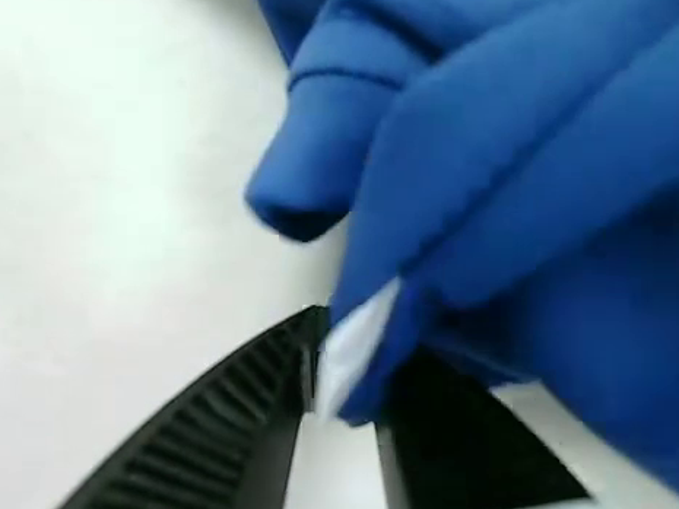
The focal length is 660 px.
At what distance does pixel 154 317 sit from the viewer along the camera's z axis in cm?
15.1

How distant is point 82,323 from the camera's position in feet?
0.507

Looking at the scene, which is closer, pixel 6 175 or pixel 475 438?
pixel 475 438

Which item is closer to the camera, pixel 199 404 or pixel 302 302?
pixel 199 404

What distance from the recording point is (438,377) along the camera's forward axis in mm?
116

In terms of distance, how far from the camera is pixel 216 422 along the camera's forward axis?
0.100m

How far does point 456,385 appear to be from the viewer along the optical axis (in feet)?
0.368

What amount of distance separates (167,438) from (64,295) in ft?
0.230

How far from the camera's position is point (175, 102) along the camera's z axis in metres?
0.135

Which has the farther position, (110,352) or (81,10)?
(110,352)

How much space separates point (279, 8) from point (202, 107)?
25mm

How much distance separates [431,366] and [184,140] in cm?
6.8

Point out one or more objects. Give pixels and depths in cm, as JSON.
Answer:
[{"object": "white tag", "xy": [361, 328], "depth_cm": 11.3}]

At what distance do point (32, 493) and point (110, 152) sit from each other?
0.092 meters

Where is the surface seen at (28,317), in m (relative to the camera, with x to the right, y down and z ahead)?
(-0.071, 0.014, 0.156)

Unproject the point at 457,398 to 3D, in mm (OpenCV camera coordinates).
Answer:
(19, 24, 108)

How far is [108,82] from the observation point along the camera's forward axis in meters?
0.136

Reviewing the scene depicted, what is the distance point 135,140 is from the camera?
13.9 centimetres
